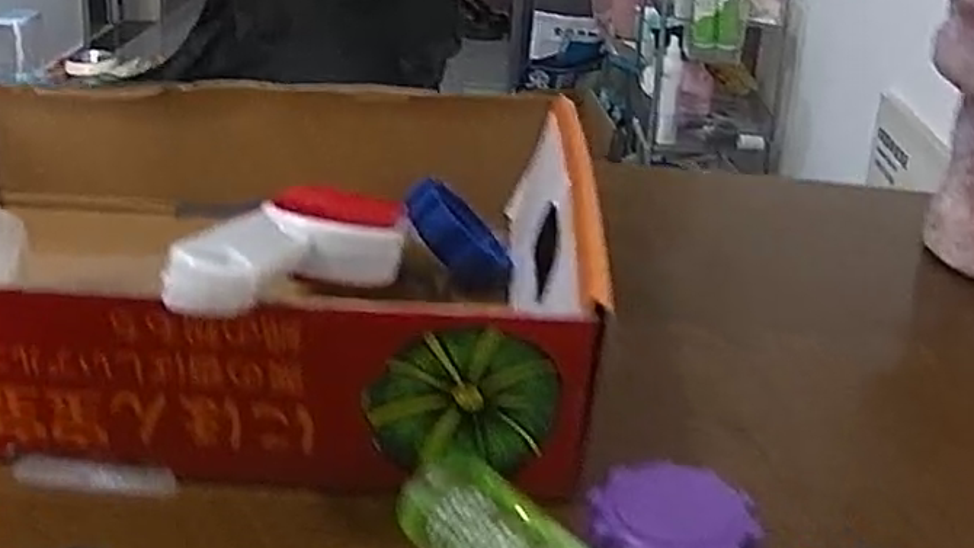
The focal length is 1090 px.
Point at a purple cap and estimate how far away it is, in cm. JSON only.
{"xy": [678, 531], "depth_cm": 31.3}
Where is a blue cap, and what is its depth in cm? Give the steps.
Pixel: (444, 217)
Edge pixels: (416, 183), (500, 289)
Span in the image = √((500 - 416)² + (289 - 183)²) = 135 px
Physical span ≈ 5.9 cm
Depth = focal length × physical span / span in the image = 1090 × 5.9 / 135 = 47.6 cm
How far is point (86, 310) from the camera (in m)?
0.314
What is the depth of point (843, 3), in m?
1.693
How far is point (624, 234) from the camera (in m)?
0.554
